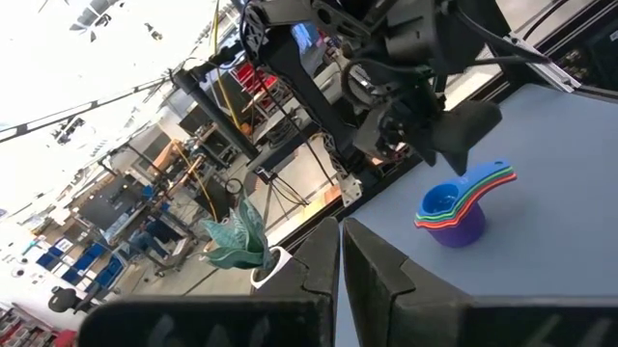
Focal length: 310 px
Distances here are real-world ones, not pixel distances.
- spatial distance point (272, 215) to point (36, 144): 346 centimetres
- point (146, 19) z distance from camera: 389 centimetres
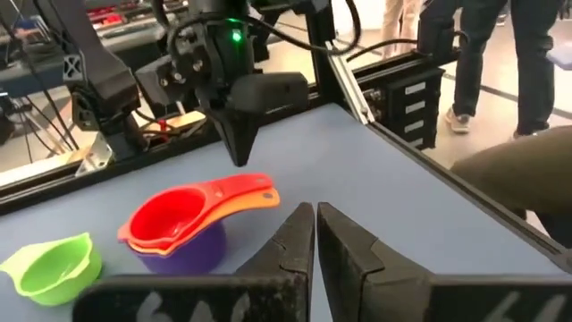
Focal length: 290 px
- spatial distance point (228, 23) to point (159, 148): 28 centimetres
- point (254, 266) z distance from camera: 6 centimetres
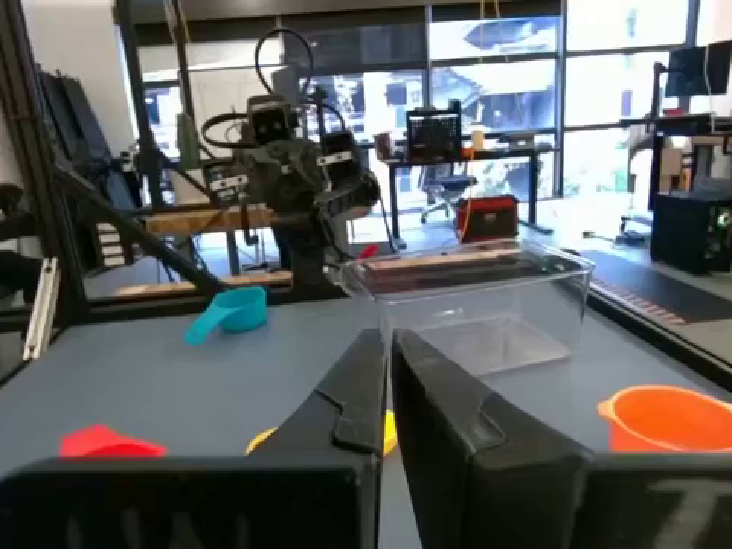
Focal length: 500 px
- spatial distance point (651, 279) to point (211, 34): 432 centimetres
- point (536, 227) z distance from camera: 485 centimetres
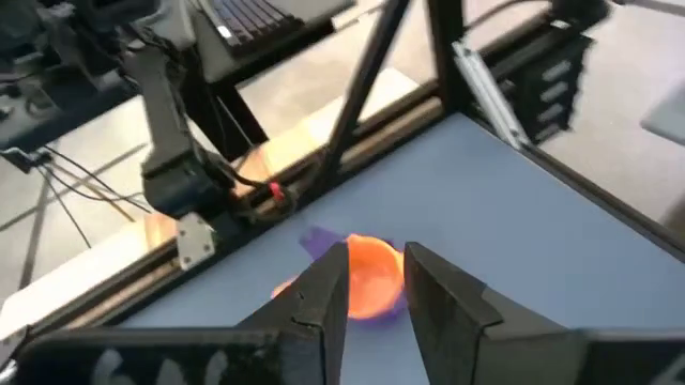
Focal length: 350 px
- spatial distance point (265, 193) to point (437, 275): 44 centimetres
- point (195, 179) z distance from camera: 38 centimetres
